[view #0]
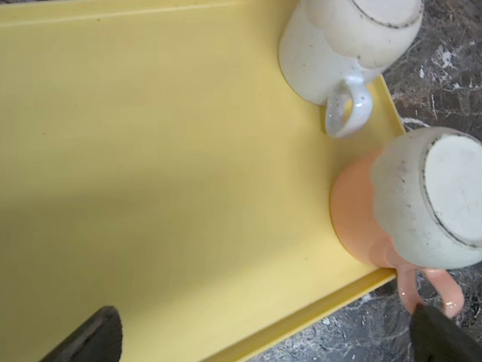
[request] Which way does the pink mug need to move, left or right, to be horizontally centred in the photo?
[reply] left
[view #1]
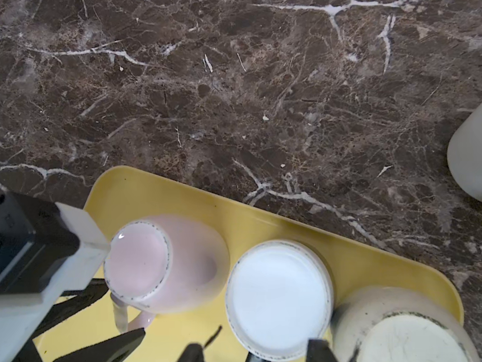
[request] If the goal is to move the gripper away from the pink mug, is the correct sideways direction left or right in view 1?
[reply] right
